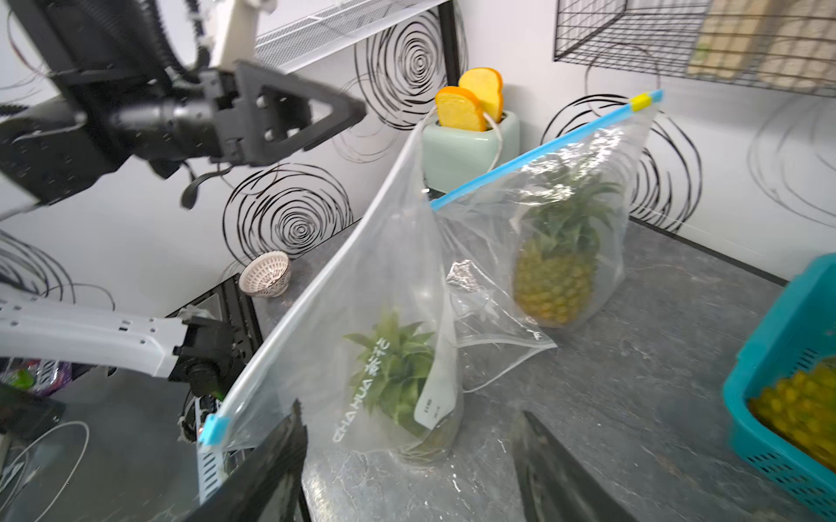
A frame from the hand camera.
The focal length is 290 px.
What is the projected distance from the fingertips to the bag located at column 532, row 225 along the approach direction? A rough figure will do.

270 millimeters

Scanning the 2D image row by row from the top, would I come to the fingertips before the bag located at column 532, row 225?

no

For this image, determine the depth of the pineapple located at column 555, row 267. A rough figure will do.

377 millimeters

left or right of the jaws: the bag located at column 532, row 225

right

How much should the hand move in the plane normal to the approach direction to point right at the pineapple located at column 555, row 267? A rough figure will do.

186 millimeters right and 89 millimeters down

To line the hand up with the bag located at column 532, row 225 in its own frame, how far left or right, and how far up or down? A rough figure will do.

145 millimeters right and 35 millimeters down

